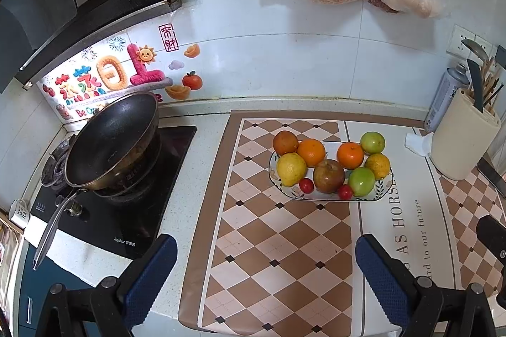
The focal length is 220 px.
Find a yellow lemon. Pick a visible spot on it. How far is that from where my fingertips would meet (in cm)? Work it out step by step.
Where the fingertips would meet: pixel (264, 228), depth ≈ 13.1 cm
Yellow lemon: pixel (291, 169), depth ≈ 41.9 cm
Forward = object depth - fingertip depth = 41.9 - 13.1 = 28.8 cm
Right of the fingertips ≈ 5.1 cm
Down from the fingertips ≈ -3.8 cm
Straight-line distance = √(forward² + right² + down²) = √(28.8² + 5.1² + (-3.8)²) = 29.5 cm
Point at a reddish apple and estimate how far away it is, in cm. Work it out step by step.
Location: (329, 177)
Edges: (317, 189), (339, 163)
Span in pixels = √((339 - 317)² + (189 - 163)²) = 34 px
Real span ≈ 6.7 cm
Distance from the camera = focal length × real span / span in pixels = 220 × 6.7 / 34 = 43.4 cm
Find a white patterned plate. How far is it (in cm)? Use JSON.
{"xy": [384, 189], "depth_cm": 41.0}
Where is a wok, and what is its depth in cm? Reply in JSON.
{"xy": [111, 140], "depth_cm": 51.1}
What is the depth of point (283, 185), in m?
0.451
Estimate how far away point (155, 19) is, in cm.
39.7
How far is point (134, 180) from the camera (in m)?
0.435
